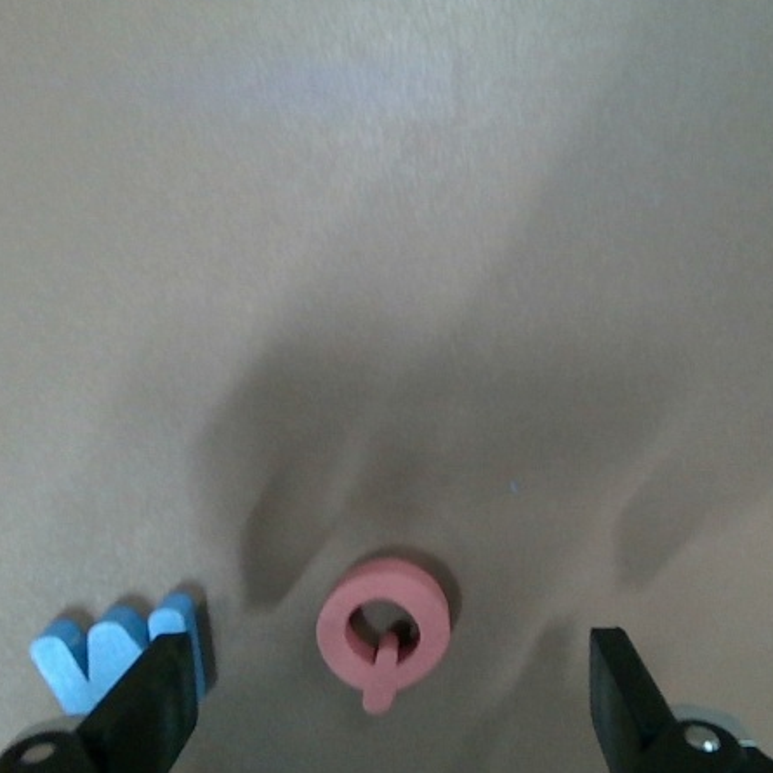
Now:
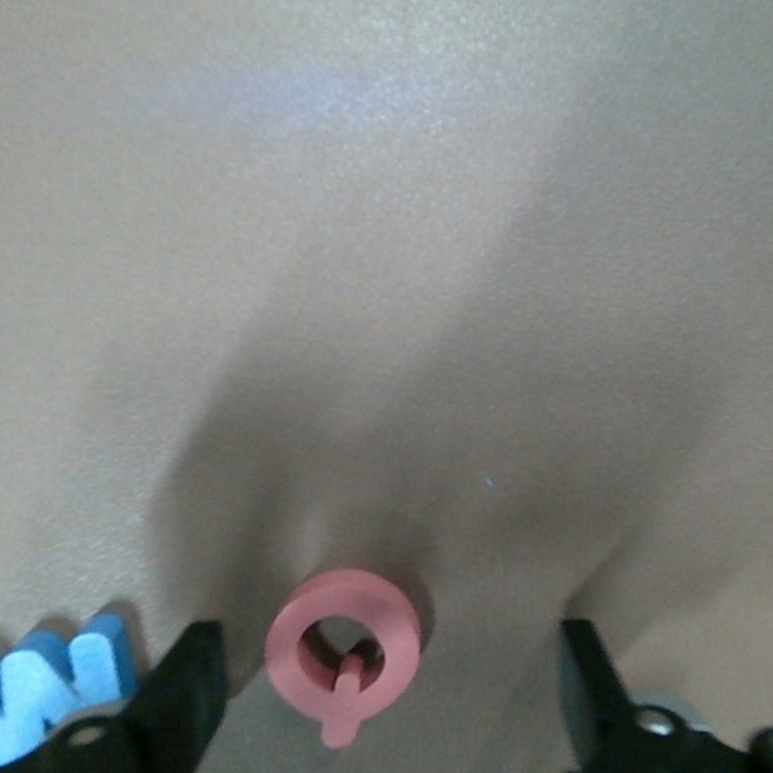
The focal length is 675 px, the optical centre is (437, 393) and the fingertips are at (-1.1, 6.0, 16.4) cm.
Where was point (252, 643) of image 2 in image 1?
[302, 622]
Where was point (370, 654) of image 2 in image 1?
[406, 632]
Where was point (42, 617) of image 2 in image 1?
[119, 595]
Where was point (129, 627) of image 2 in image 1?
[199, 605]
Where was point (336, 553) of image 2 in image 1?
[373, 543]
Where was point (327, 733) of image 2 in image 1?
[367, 701]
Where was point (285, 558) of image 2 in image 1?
[328, 546]
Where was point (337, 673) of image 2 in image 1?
[377, 648]
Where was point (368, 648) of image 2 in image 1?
[404, 627]
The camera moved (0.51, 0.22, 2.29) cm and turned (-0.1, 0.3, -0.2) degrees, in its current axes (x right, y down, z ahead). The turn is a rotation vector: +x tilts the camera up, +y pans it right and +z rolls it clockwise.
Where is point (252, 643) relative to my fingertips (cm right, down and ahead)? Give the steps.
In image 1: (302, 622)
Lens distortion: small
Without the rotation = (302, 622) rotated by (0.1, -0.3, 0.2) degrees = (298, 620)
Disparity in x = 298 − 252 = 46 px
Pixels from centre = 298 − 437 = -139 px
Depth = (focal length × move right − pixels from centre × move ahead) ÷ disparity = (675 × 0.51 − (-139) × 2.29) ÷ 46 = (344.25 − (-318.31)) ÷ 46 = 662.56 ÷ 46 = 14.4 cm
Right of the camera = (x − centre x) × depth ÷ focal length = (252 − 437) × 14.4 ÷ 675 = -3.9 cm
Down from the camera = (y − centre y) × depth ÷ focal length = (643 − 393) × 14.4 ÷ 675 = 5.3 cm
From the fingertips = (right, down, depth) − fingertips = (-3.9, 5.3, 14.4) − (-1.1, 6.0, 16.4) = (-2.8, -0.7, -2.0) cm
If I closed now, would that point be between the fingertips? maybe
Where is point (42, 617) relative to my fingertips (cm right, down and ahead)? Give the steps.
In image 1: (119, 595)
Lens distortion: small
Without the rotation = (119, 595) rotated by (0.1, -0.3, 0.2) degrees = (114, 593)
Disparity in x = 114 − 42 = 72 px
Pixels from centre = 114 − 437 = -323 px
Depth = (focal length × move right − pixels from centre × move ahead) ÷ disparity = (675 × 0.51 − (-323) × 2.29) ÷ 72 = (344.25 − (-739.67)) ÷ 72 = 1083.92 ÷ 72 = 15.1 cm
Right of the camera = (x − centre x) × depth ÷ focal length = (42 − 437) × 15.1 ÷ 675 = -8.8 cm
Down from the camera = (y − centre y) × depth ÷ focal length = (617 − 393) × 15.1 ÷ 675 = 5.0 cm
From the fingertips = (right, down, depth) − fingertips = (-8.8, 5.0, 15.1) − (-1.1, 6.0, 16.4) = (-7.7, -1.0, -1.3) cm
If I closed now, would that point be between the fingertips? no
